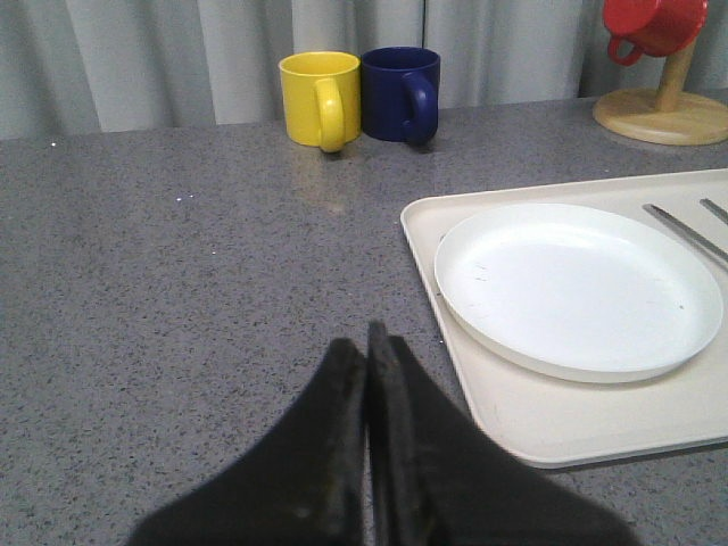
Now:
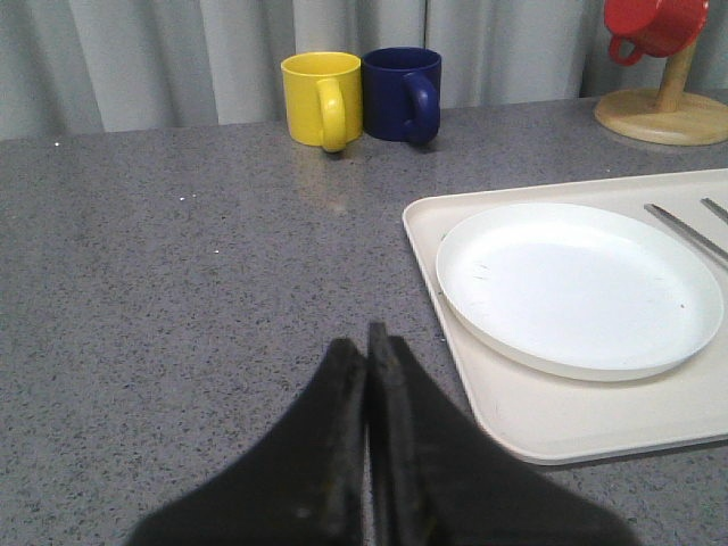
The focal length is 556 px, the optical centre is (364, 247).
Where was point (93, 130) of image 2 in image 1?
[90, 130]
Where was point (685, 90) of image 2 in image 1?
[684, 90]
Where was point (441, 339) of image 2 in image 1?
[440, 341]
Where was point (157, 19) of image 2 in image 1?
[154, 19]
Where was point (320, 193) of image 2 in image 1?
[318, 194]
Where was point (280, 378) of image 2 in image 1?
[277, 380]
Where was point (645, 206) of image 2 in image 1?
[644, 206]
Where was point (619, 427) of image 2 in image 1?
[618, 429]
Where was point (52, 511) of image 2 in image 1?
[47, 516]
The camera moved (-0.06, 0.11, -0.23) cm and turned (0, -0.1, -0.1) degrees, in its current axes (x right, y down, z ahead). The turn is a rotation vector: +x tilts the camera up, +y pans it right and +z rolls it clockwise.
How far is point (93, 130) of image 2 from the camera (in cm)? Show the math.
In image 1: (90, 130)
Lens distortion: small
Corrected for the turn = (90, 130) rotated by (0, 0.1, 0.1) degrees = (91, 130)
Shift in x = 91 - 93 = -2 px, too small to triangulate
Depth by eye ≈ 68.9 cm
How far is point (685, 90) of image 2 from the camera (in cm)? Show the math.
In image 1: (684, 90)
Lens distortion: small
Corrected for the turn = (684, 90) rotated by (0, 0.1, 0.1) degrees = (686, 90)
Shift in x = 686 - 685 = 1 px, too small to triangulate
Depth by eye ≈ 73.2 cm
